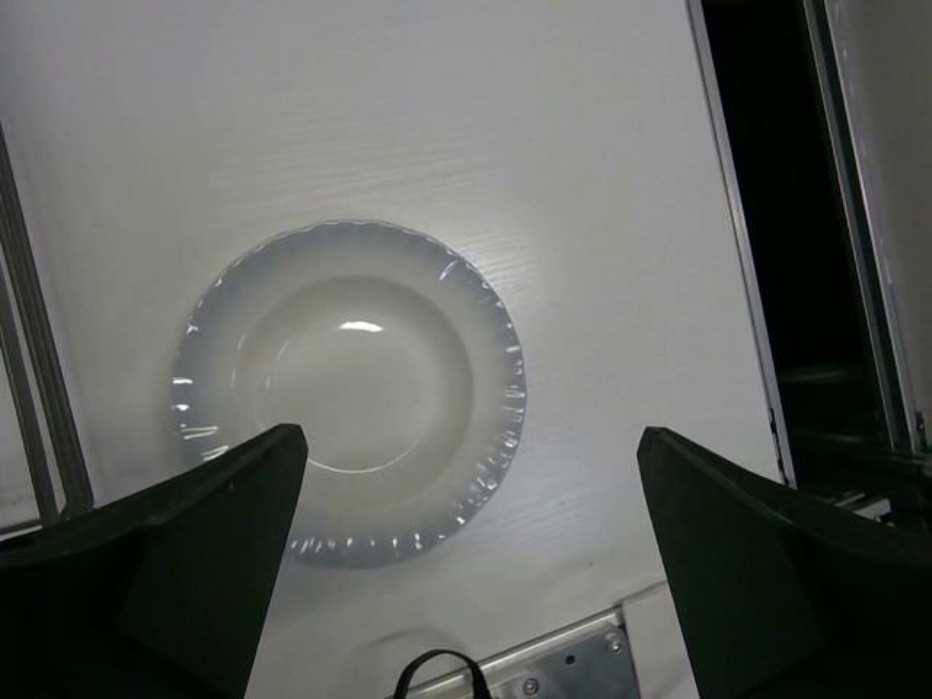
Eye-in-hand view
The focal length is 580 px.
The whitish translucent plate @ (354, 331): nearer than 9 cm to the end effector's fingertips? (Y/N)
N

